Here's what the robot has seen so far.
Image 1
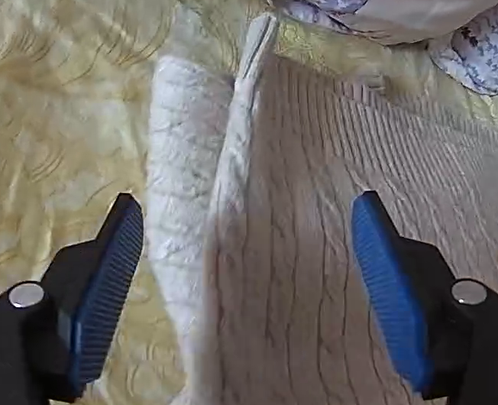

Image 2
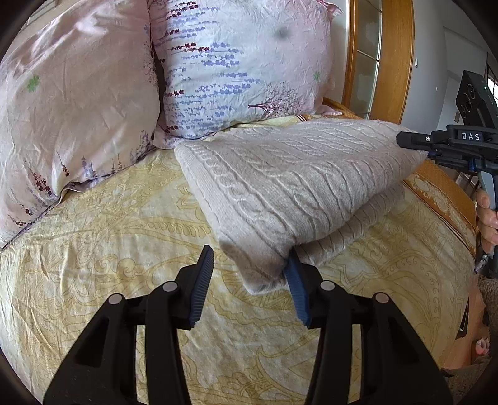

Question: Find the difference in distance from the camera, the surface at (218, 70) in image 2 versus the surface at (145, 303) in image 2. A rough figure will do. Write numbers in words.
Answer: twenty centimetres

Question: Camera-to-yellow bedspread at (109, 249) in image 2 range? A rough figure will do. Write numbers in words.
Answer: sixteen centimetres

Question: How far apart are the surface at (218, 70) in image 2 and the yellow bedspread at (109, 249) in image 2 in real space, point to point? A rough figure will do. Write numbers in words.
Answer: thirty-one centimetres

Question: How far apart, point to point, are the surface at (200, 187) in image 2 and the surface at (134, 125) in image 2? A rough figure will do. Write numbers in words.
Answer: twenty centimetres

